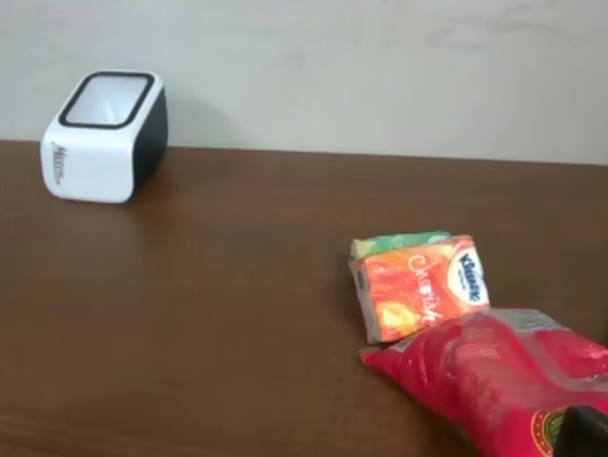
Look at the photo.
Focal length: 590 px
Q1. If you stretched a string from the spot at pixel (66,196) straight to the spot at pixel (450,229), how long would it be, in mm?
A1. 343 mm

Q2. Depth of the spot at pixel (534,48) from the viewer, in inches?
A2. Approximately 22.2 in.

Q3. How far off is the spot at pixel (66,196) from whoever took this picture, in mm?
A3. Looks like 534 mm.

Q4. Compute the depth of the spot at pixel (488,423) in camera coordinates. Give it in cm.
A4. Maybe 26.2 cm.

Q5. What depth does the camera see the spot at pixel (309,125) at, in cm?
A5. The depth is 62.4 cm.

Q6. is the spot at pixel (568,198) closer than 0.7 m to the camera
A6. yes

